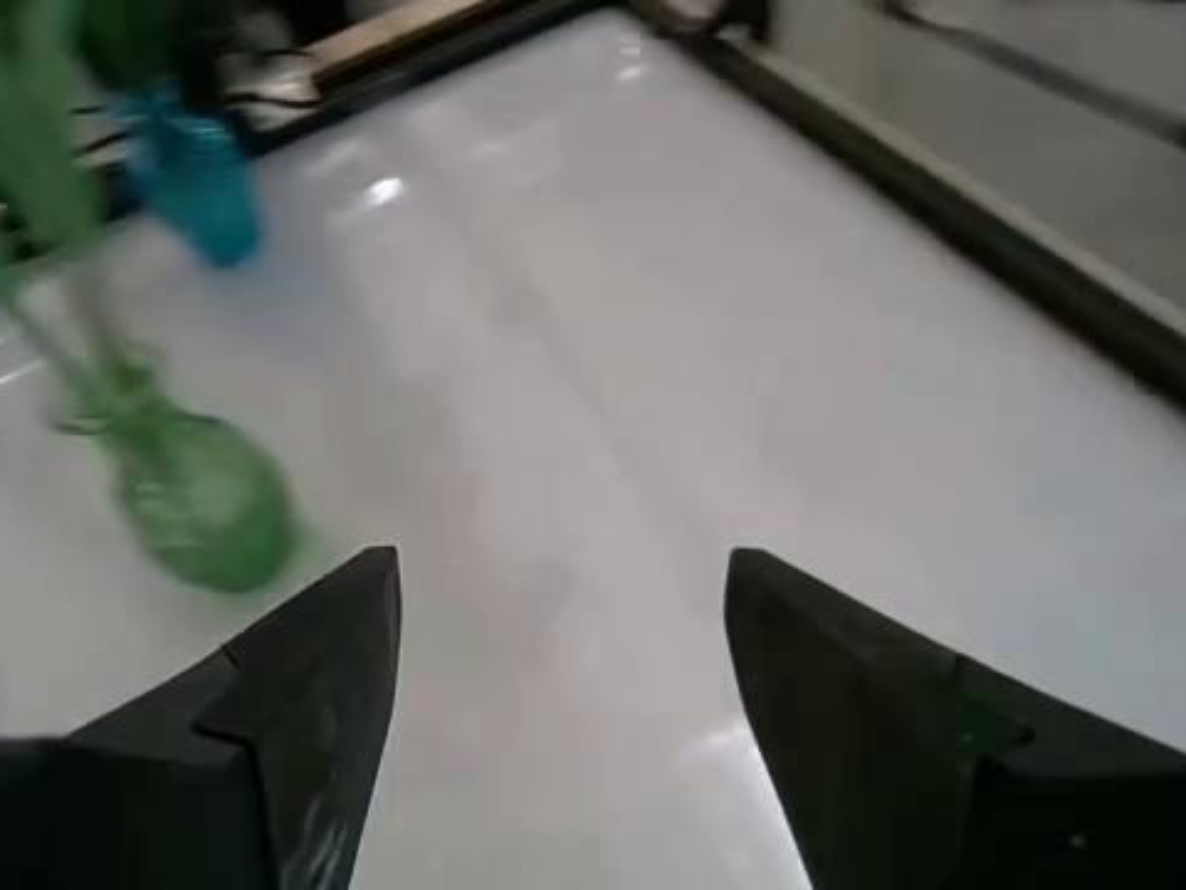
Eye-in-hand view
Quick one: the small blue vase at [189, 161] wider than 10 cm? No.
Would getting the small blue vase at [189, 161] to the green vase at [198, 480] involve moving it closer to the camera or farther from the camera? Closer.
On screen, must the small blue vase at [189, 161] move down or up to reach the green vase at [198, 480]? Down.
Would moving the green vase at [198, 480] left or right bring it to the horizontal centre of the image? Right.
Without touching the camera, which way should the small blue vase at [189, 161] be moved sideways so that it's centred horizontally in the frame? Right.
